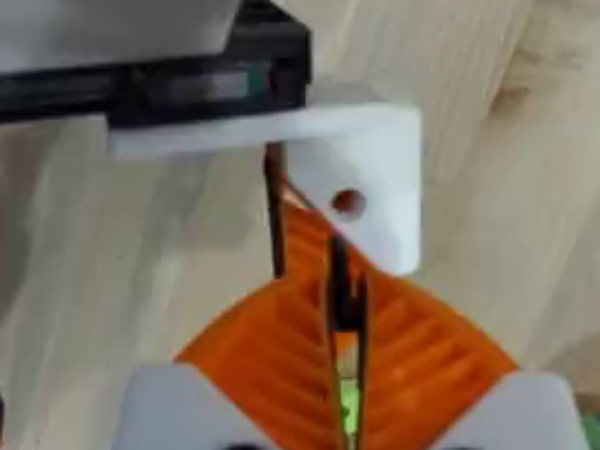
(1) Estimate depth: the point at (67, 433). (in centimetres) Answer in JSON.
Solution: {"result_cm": 44.4}
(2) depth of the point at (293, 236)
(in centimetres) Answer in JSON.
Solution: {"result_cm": 24.2}
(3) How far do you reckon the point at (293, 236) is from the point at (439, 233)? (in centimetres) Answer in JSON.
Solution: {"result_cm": 23.1}
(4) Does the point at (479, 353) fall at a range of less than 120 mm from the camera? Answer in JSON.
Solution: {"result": false}
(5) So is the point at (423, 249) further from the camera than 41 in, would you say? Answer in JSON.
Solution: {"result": false}
